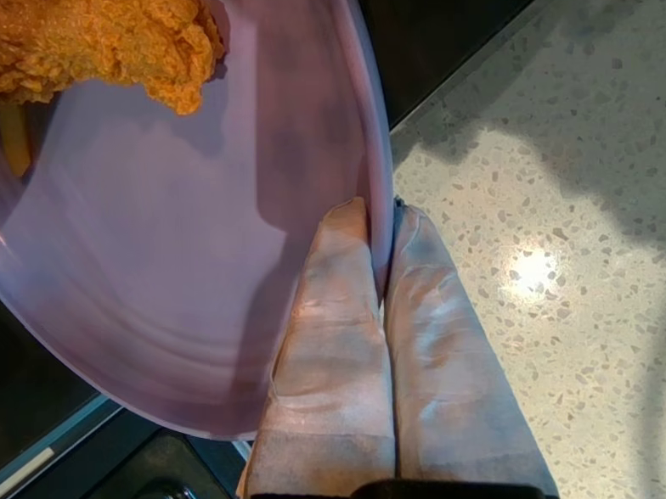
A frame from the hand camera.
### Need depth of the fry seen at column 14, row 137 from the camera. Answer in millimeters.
210

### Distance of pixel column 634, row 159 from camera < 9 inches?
Yes

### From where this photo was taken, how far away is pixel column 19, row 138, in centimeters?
21.1

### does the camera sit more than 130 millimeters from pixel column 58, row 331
Yes

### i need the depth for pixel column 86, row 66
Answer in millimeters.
158

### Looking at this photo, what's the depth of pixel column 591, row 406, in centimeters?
20.7

